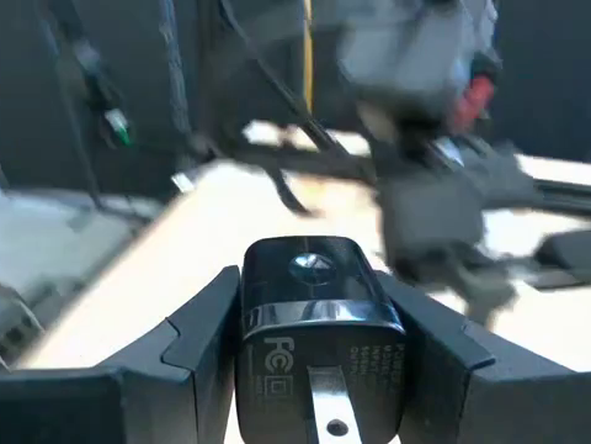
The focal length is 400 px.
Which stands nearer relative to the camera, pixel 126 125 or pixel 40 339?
pixel 40 339

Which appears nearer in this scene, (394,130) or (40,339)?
(394,130)

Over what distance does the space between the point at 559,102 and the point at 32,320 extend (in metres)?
1.25

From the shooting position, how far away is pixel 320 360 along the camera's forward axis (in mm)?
73

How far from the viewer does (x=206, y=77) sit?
63.9cm

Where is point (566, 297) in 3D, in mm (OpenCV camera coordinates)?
(295, 83, 449)

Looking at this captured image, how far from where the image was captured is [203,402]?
6.4cm

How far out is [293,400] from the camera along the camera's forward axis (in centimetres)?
7.5

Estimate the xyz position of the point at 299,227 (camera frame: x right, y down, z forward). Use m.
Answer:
(0.005, 0.007, 0.545)

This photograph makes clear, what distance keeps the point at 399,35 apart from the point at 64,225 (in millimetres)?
2134

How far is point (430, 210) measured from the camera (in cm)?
22.8

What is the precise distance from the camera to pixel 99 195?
2034 millimetres

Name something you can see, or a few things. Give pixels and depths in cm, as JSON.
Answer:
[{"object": "metal prong", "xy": [329, 397], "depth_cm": 6.8}, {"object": "black charger block", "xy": [313, 307], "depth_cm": 7.5}]

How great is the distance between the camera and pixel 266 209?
581 mm

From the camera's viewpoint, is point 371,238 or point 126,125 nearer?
point 371,238

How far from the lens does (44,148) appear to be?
6.386 ft

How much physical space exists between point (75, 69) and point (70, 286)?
444 mm

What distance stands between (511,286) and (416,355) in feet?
0.57
